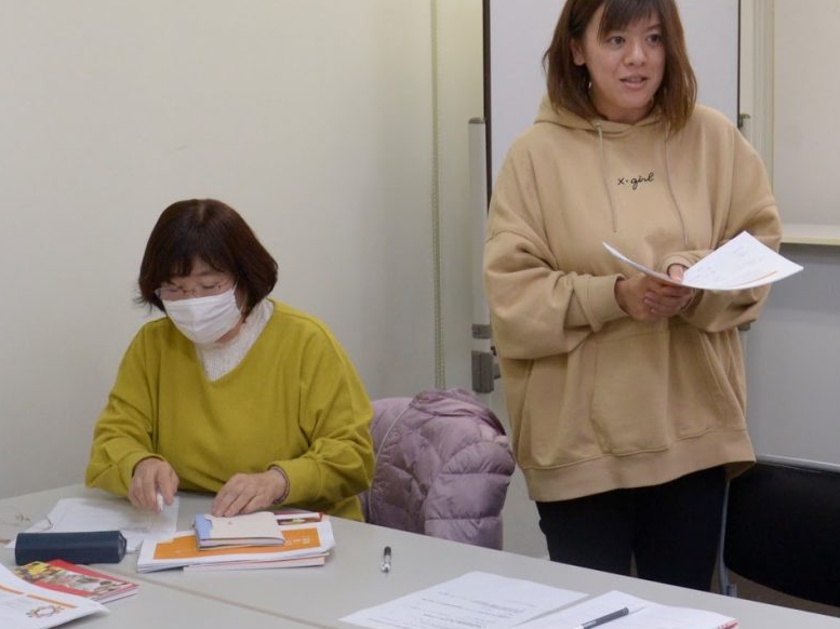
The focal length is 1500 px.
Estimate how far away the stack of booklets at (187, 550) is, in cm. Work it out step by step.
Opposite edges: (138, 552), (334, 538)
Actual size ~ 31.7 cm
Size in the image = sqrt((334 - 138)**2 + (552 - 538)**2) = 196 px
Depth = focal length * actual size / size in the image = 1500 * 31.7 / 196 = 242.6 cm
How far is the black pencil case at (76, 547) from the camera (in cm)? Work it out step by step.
Opposite edges: (13, 549), (127, 547)
Actual size ~ 18.0 cm
Size in the image = sqrt((127 - 13)**2 + (549 - 547)**2) = 114 px
Depth = focal length * actual size / size in the image = 1500 * 18.0 / 114 = 236.8 cm
